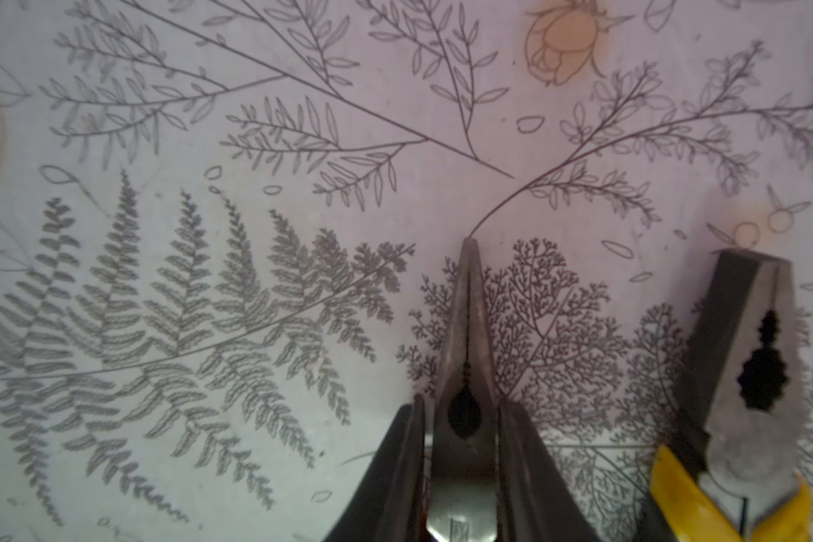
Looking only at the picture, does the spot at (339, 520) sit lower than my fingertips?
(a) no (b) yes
b
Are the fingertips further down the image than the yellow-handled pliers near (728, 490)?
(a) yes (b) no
b
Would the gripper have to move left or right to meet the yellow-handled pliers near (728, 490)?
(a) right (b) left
a
